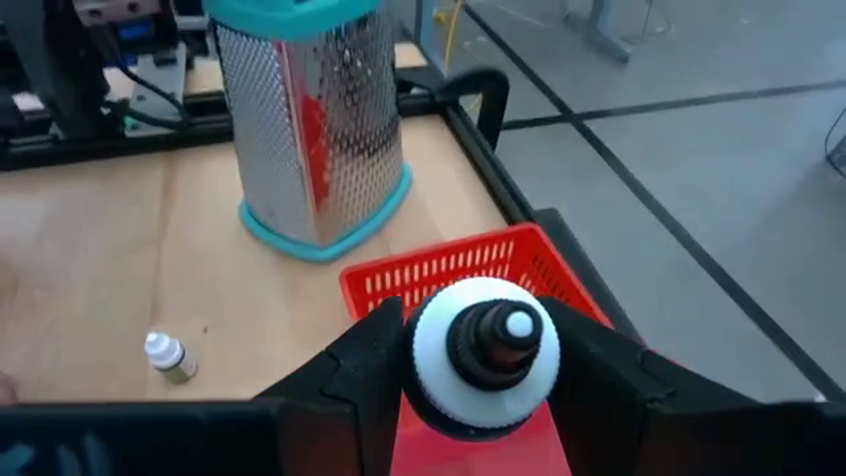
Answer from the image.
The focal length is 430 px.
### Report the depth value at the small bottle @ (168, 357). Answer in millimetres.
257 mm.

### what sideways move puts the gripper in line with the small bottle @ (168, 357) in millimetres?
Left: 167 mm.

